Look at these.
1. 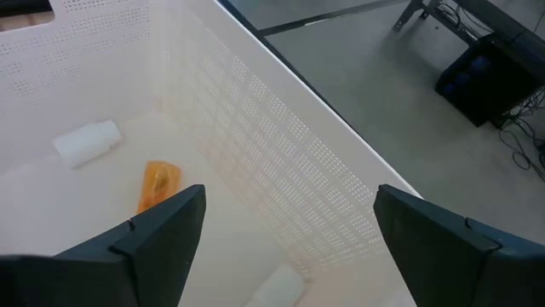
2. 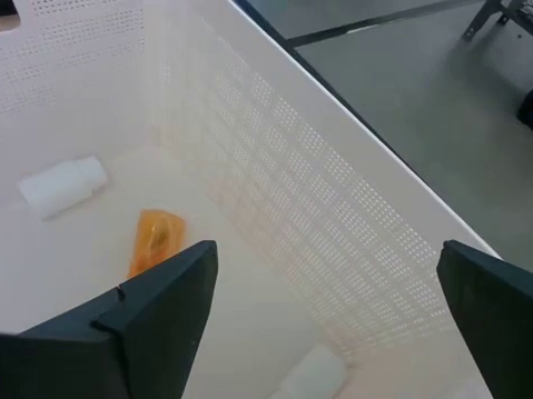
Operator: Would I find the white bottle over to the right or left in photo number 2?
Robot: Left
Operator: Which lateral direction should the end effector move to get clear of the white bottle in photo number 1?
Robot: Right
